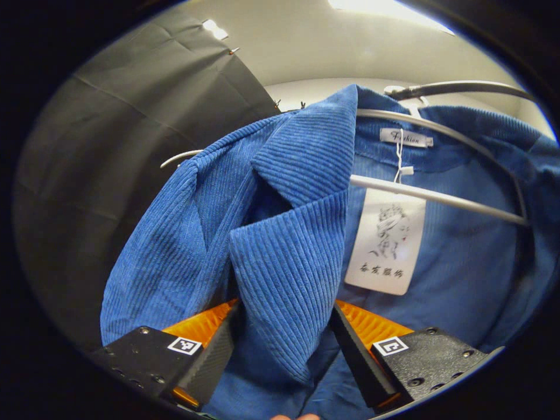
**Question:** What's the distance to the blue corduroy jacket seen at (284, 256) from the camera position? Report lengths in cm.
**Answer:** 8.6 centimeters

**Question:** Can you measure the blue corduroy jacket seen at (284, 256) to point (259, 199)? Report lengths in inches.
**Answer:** 1.9 inches

